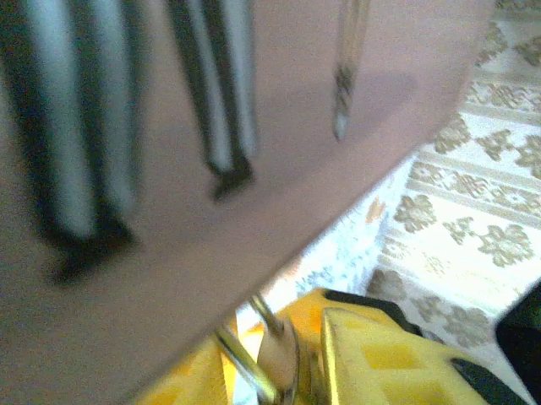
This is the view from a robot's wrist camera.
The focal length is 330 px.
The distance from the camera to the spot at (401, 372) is 6 cm.
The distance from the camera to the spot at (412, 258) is 56 cm.
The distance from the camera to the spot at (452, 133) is 53 cm.
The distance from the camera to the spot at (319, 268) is 32 cm.
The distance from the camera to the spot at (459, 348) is 52 cm.
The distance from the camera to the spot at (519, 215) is 48 cm.
